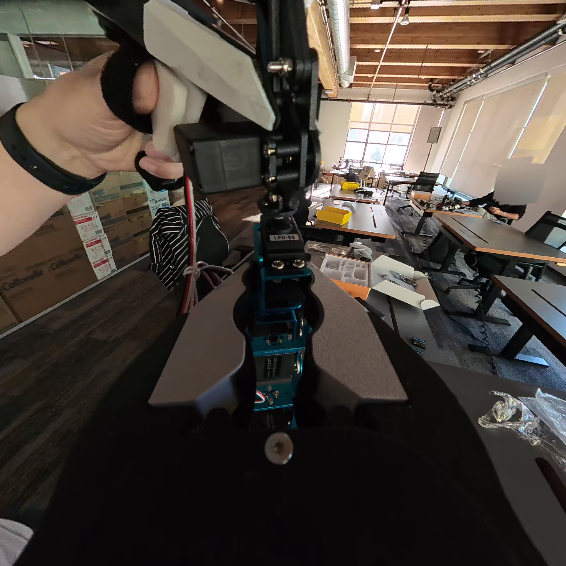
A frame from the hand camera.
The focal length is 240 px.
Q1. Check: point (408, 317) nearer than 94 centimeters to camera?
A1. no

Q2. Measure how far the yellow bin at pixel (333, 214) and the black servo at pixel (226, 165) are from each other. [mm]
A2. 2334 millimeters

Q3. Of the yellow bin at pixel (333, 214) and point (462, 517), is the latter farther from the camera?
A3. no

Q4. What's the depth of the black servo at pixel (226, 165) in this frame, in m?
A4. 0.092 meters

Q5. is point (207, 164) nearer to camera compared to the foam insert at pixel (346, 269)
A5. yes

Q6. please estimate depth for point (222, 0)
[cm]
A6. 370.5 centimeters

